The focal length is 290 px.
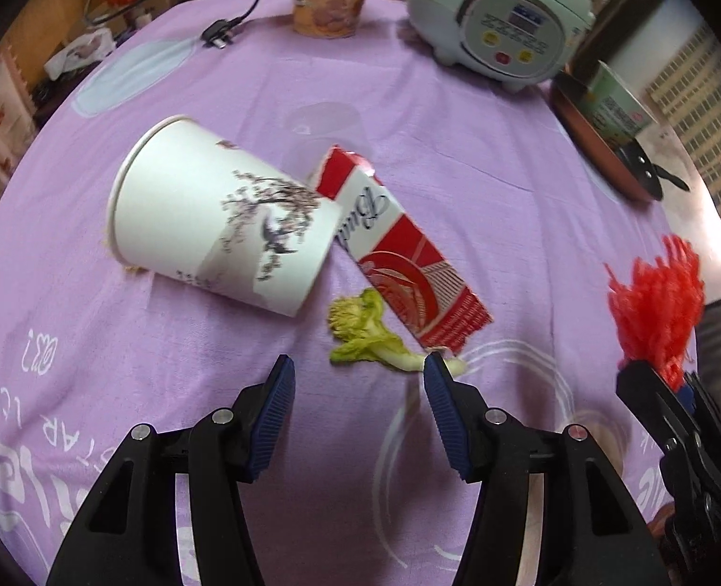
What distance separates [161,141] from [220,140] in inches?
0.96

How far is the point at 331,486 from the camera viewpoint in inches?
4.57

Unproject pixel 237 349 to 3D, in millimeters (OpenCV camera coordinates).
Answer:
(-58, 27, 127)

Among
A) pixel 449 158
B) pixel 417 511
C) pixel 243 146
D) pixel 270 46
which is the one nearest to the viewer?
pixel 417 511

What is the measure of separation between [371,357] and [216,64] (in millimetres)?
300

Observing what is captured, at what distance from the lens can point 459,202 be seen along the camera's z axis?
0.177m

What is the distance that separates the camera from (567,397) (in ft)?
0.494

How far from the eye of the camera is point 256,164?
96 mm

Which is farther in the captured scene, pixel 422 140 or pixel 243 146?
pixel 422 140

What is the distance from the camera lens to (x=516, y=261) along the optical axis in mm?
172

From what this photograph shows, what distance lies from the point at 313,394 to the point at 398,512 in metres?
0.077

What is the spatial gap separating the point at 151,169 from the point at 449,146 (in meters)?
0.197

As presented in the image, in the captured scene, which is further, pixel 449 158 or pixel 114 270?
pixel 449 158

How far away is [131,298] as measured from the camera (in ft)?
0.398

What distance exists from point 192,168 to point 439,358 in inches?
4.57

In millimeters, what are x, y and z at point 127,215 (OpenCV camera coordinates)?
(-82, -27, 75)

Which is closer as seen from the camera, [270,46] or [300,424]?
[300,424]

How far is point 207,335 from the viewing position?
125 millimetres

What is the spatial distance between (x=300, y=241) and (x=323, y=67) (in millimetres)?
220

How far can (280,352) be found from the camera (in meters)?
0.130

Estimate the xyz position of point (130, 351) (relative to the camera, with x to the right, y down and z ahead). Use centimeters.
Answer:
(-11.9, 3.1, 11.4)

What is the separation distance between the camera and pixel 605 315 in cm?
17.8

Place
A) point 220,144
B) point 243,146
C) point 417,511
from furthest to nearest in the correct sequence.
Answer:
point 243,146 > point 417,511 > point 220,144
